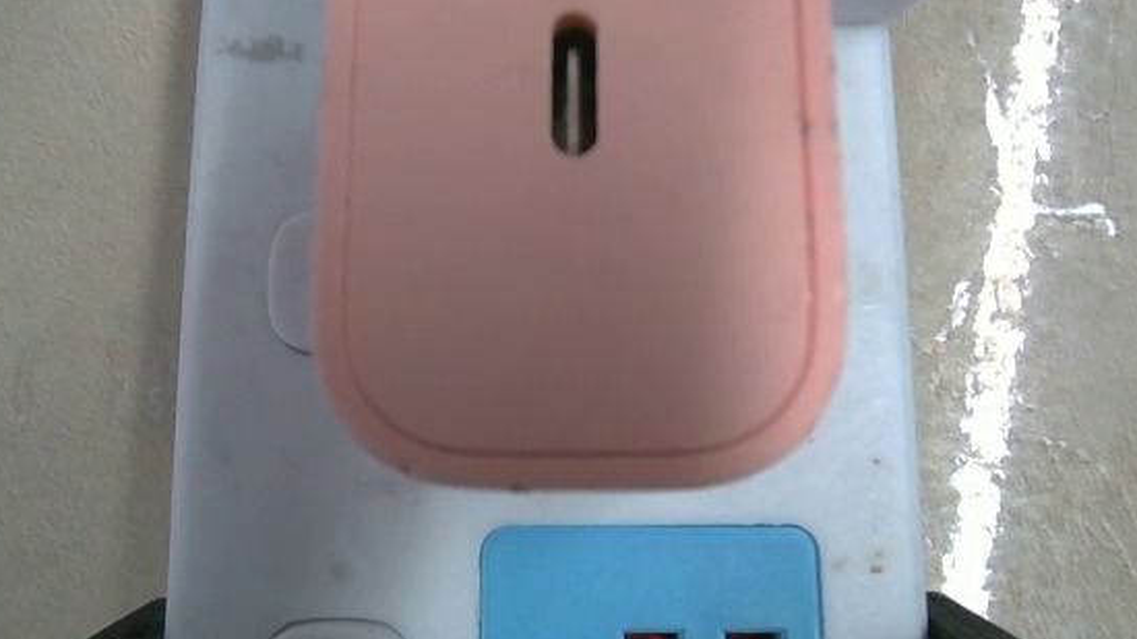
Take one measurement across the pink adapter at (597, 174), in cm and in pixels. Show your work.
Actual span ≈ 3.7 cm
Endpoints: (319, 174), (838, 174)
Span in pixels = 838 − 319 = 519 px
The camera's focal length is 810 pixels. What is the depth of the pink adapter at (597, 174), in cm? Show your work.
Depth = focal length × actual span ÷ span in pixels = 810 × 3.7 ÷ 519 = 5.8 cm
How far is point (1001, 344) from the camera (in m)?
0.128
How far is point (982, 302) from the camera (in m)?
0.129
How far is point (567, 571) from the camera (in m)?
0.080
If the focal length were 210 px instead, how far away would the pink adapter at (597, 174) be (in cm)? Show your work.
Depth = focal length × actual span ÷ span in pixels = 210 × 3.7 ÷ 519 = 1.5 cm
